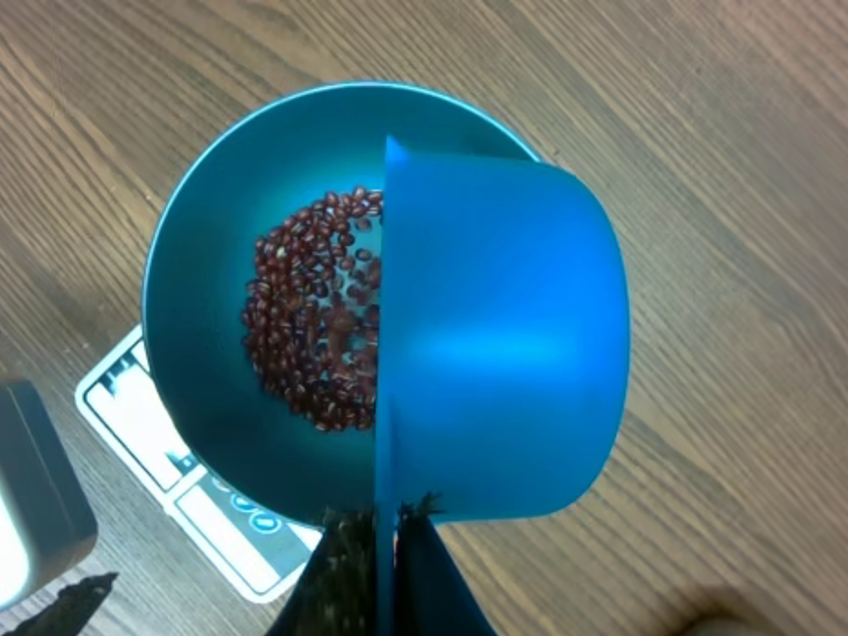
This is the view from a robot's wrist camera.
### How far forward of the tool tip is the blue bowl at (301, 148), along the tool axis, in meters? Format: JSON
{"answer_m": 0.181}

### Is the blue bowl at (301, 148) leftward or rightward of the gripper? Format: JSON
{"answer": "left"}

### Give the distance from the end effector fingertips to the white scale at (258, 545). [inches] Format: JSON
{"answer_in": 9.3}

